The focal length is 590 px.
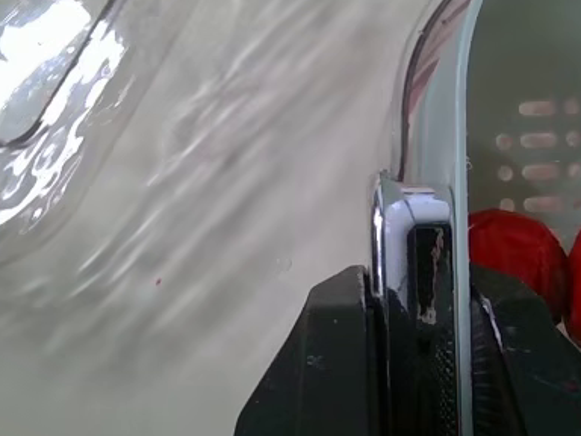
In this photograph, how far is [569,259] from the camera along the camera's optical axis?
132 millimetres

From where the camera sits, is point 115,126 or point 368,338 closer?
point 368,338

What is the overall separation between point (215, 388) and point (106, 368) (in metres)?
0.034

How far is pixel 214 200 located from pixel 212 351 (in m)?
0.048

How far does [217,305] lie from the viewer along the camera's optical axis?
0.618 feet

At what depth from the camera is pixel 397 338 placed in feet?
0.237

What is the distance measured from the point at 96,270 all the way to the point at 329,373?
14.1cm

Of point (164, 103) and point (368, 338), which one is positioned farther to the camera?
point (164, 103)

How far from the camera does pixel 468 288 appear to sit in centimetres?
7.2

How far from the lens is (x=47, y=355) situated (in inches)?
7.48

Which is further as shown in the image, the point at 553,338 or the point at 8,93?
the point at 8,93

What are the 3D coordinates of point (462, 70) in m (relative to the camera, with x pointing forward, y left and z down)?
(0.078, -0.023, -0.020)

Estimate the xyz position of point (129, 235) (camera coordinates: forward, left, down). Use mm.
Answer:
(190, 50, 6)

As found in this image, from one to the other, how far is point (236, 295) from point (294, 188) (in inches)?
1.52

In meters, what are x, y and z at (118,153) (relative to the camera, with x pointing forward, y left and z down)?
(0.193, 0.054, -0.020)

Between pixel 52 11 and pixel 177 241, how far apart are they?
8.5 centimetres

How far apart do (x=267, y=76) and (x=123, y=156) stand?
0.171ft

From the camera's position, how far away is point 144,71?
7.70 inches

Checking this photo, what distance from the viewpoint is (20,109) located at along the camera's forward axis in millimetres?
197

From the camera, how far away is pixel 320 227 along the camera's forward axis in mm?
189

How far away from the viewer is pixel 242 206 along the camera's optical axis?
190 mm
